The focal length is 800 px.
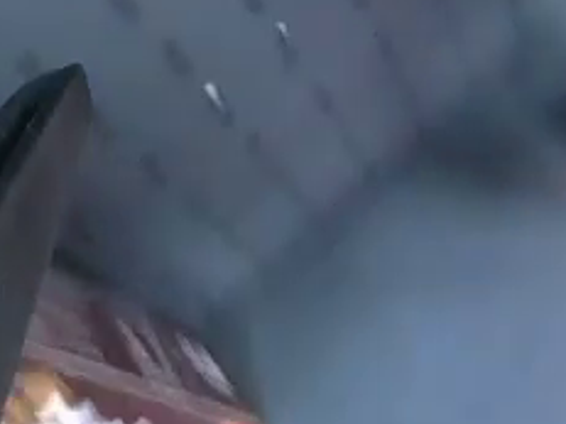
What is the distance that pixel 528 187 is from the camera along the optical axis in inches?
10.59

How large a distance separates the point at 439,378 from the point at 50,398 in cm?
12.9

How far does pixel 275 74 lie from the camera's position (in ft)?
0.740

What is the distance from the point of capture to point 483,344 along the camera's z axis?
10.06 inches

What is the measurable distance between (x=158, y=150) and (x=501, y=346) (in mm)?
124

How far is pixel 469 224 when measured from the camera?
27.2 cm

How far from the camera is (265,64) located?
0.721 feet

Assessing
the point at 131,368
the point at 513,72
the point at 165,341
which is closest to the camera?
the point at 131,368

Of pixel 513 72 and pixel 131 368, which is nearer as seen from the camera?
pixel 131 368

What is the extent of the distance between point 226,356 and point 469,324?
8.4 cm

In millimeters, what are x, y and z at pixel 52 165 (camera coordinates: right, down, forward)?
(-32, -7, 116)

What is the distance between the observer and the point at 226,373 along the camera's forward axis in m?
0.279

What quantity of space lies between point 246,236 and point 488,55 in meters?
0.108

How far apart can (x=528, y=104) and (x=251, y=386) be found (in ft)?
0.454

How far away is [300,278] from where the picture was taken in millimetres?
285

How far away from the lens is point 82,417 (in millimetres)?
189

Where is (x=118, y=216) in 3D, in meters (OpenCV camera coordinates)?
(-0.045, 0.001, 0.227)

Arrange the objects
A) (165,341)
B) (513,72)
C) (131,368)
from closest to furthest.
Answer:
(131,368), (165,341), (513,72)

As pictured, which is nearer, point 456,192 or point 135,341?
point 135,341

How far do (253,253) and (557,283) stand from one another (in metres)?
0.101

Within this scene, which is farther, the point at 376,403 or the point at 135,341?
the point at 376,403

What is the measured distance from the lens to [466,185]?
0.277 meters

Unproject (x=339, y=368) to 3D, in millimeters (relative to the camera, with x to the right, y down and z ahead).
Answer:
(19, 52, 269)
